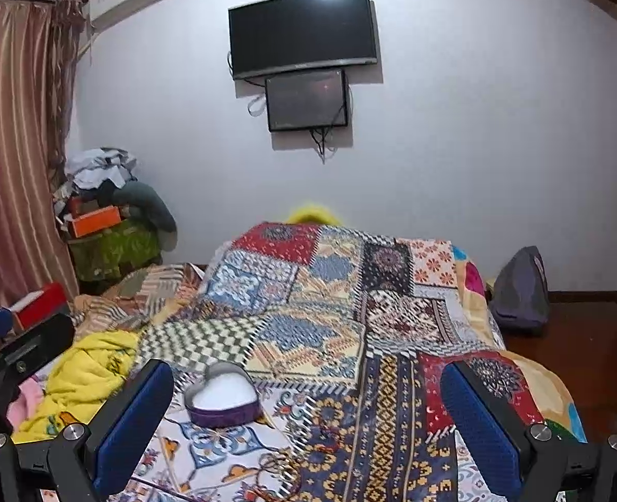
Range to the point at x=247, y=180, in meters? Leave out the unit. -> 1.694
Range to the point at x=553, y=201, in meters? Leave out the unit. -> 1.343
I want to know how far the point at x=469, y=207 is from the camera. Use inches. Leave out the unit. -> 58.5
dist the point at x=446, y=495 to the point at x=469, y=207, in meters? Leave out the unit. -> 1.530
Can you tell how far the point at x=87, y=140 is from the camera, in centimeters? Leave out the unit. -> 179.6
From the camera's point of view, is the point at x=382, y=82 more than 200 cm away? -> Nope.
